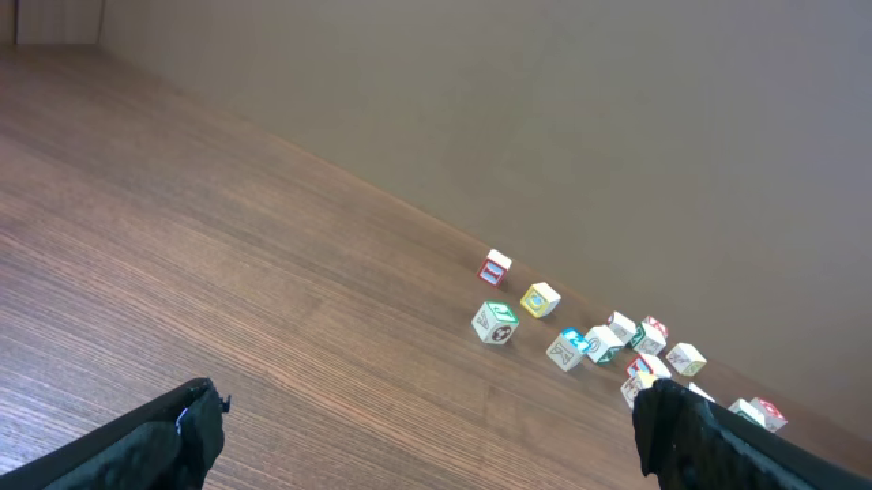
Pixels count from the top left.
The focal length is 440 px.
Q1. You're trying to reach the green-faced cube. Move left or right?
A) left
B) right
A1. B

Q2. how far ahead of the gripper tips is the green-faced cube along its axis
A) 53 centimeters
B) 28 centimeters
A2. B

